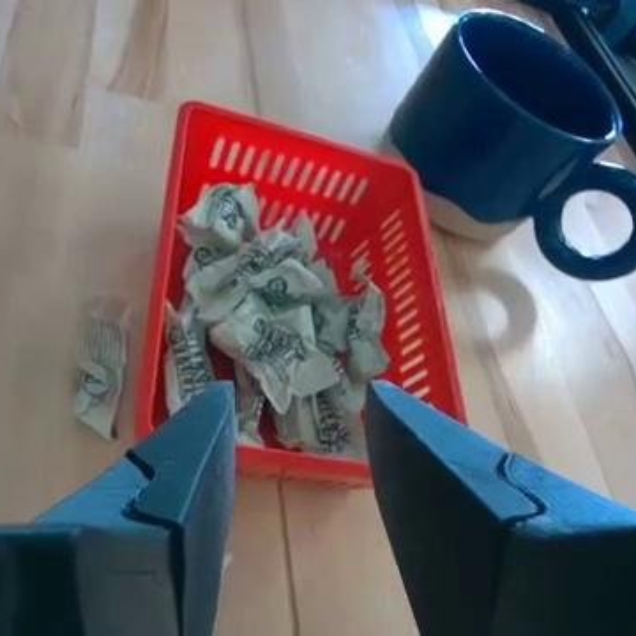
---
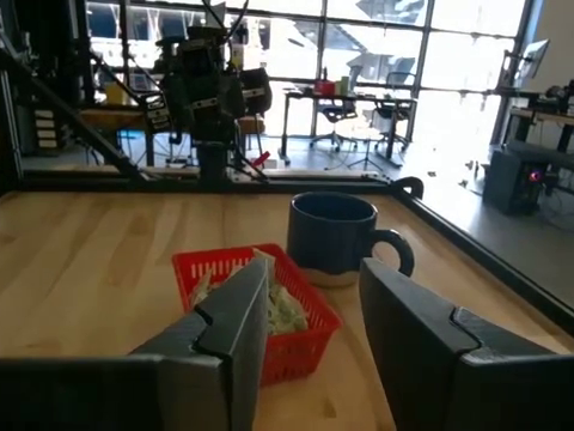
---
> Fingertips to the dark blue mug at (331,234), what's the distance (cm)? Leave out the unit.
32.0
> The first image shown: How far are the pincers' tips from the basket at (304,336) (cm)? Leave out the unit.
12.0
